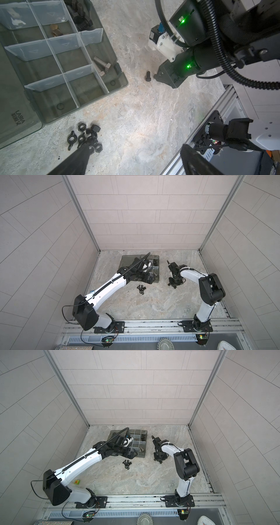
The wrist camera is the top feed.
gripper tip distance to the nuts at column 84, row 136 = 21 centimetres
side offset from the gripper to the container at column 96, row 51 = left: 11 centimetres
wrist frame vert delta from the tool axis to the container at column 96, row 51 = up: 6 centimetres
